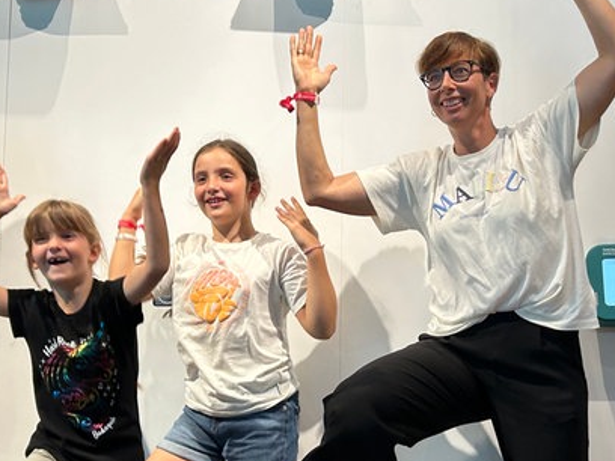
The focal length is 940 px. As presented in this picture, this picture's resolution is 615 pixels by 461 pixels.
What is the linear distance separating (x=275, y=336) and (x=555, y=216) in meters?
0.87

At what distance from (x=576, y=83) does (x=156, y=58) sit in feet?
5.01

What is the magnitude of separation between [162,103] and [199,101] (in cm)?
14

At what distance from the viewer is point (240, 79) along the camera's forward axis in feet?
10.9

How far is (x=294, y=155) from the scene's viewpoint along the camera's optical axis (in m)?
3.28

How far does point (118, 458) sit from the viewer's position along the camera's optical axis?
2303mm

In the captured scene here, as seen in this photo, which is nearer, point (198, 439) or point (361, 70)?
point (198, 439)

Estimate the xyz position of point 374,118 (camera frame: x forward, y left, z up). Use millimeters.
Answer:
(3249, -229, 386)

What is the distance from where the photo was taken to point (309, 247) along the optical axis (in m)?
2.68

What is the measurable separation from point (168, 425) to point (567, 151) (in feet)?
5.14

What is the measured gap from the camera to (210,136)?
3296mm

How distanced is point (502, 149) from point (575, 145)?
19 cm

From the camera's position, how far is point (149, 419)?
125 inches

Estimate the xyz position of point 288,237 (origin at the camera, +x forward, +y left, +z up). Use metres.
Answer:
(3.23, 0.07, -0.02)

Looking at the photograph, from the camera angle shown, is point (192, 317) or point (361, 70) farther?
point (361, 70)

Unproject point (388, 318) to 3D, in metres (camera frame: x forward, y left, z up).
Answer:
(3.15, -0.27, -0.29)

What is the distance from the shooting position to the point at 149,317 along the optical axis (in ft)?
10.6

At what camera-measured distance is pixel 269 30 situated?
3345 mm

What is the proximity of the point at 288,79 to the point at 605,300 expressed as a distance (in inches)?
50.8

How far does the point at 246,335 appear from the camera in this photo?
2.73 m
